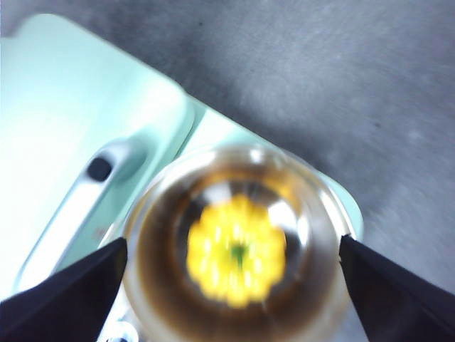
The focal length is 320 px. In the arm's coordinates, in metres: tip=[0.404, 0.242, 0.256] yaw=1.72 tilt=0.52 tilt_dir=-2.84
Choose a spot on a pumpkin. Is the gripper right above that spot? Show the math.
Pumpkin: pixel (236, 251)
Going straight down, the gripper lands at: (246, 232)
Offset right in the image ~ -0.007 m
Offset up in the image ~ -0.013 m
Image right, in the arm's axes = (cos(yaw), sin(yaw)) = (cos(1.72), sin(1.72)) = (-0.149, 0.989)
Image up, in the arm's axes = (-sin(yaw), cos(yaw)) = (-0.989, -0.149)
Move = offset right * image right + offset up * image up = -0.007 * (-0.149, 0.989) + (-0.013) * (-0.989, -0.149) = (0.014, -0.005) m
New position = tip + move = (0.404, 0.242) + (0.014, -0.005) = (0.418, 0.237) m
Distance to move = sqrt(0.014**2 + (-0.005)**2) = 0.015 m
Lined up (within 0.02 m)? 0.015 < 0.02, so yes
